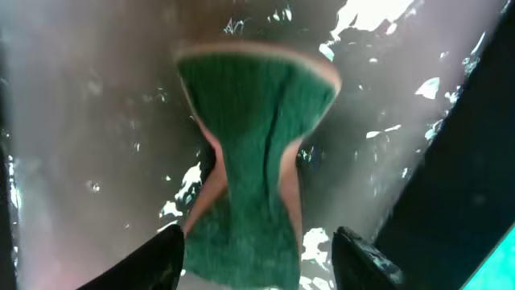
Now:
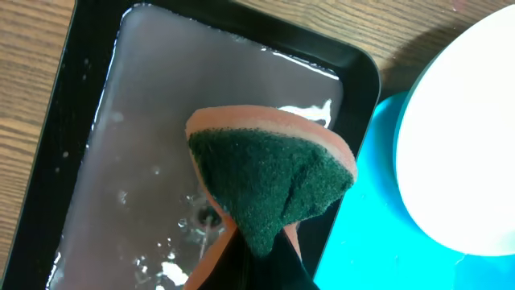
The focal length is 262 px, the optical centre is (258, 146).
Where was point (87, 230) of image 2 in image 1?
[51, 233]
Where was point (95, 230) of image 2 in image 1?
[62, 233]
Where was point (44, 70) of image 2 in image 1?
out of view
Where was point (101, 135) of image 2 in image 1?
[25, 86]
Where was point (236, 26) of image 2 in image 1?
out of view
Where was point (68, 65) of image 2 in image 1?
out of view
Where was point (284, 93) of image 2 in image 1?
out of view
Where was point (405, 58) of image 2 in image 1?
out of view
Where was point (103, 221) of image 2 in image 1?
[70, 221]
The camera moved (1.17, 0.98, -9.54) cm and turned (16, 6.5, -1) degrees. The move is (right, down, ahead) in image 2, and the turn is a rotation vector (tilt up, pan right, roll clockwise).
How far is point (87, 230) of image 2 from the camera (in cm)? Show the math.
In image 1: (51, 233)
Lens distortion: small
With the camera's turn undone = (51, 233) rotated by (-16, -6.5, 1) degrees = (-45, 337)
Disparity in x = -45 - 87 = -132 px
Pixels from centre = -45 - 258 = -303 px
Depth = (focal length × move right - pixels from centre × move ahead) / disparity = (262 × 1.17 - (-303) × (-9.54)) / (-132) = (306.54 - 2890.62) / (-132) = -2584.08 / (-132) = 19.6 cm
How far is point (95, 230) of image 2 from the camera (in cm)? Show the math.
In image 1: (62, 233)
Lens distortion: small
With the camera's turn undone = (62, 233) rotated by (-16, -6.5, 1) degrees = (-30, 337)
Disparity in x = -30 - 95 = -125 px
Pixels from centre = -30 - 258 = -288 px
Depth = (focal length × move right - pixels from centre × move ahead) / disparity = (262 × 1.17 - (-288) × (-9.54)) / (-125) = (306.54 - 2747.52) / (-125) = -2440.98 / (-125) = 19.5 cm
